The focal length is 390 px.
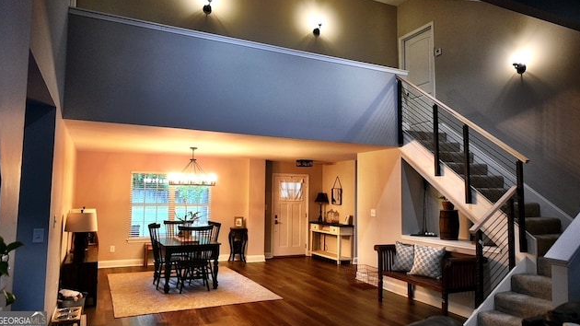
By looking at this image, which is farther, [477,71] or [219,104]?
[477,71]

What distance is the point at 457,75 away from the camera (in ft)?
20.8

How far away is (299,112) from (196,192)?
4.29m

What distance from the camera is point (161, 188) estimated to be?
8327 mm

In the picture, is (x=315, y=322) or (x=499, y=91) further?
(x=499, y=91)

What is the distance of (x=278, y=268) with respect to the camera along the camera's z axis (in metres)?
7.88

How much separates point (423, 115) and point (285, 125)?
2.84 m

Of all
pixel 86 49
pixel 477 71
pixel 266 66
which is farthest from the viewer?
pixel 477 71

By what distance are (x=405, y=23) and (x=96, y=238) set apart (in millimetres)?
7021

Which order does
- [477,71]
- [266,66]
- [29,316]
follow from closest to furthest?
[29,316]
[266,66]
[477,71]

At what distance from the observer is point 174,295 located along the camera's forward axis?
18.9ft

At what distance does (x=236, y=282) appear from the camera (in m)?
6.57

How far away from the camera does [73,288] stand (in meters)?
4.94

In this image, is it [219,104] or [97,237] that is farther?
[97,237]

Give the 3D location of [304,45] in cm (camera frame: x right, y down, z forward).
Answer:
(27, -224, 742)

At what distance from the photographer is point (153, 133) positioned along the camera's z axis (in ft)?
16.2

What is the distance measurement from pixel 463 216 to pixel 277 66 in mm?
3472

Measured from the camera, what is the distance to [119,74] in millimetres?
4217

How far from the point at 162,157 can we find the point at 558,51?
707 centimetres

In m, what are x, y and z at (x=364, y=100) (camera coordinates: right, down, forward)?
(1.08, -0.91, 5.68)

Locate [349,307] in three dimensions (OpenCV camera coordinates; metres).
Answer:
(0.79, 1.91, 5.16)

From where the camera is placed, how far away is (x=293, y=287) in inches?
245

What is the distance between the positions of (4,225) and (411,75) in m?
7.10
